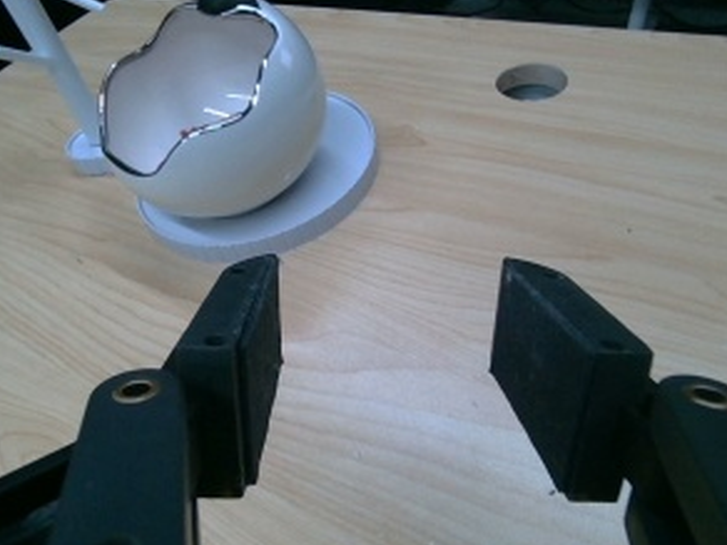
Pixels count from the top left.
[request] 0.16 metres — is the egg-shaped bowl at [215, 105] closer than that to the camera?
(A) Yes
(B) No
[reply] B
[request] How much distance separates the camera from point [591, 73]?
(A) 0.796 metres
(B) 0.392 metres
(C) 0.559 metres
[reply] B
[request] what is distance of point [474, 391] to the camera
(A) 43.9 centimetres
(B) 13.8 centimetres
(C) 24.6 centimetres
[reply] C
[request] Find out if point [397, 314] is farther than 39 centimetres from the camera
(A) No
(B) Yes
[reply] A
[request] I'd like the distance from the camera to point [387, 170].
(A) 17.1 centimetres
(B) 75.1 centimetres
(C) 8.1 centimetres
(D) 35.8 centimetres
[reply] D
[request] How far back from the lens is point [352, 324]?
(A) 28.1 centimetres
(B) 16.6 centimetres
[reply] A
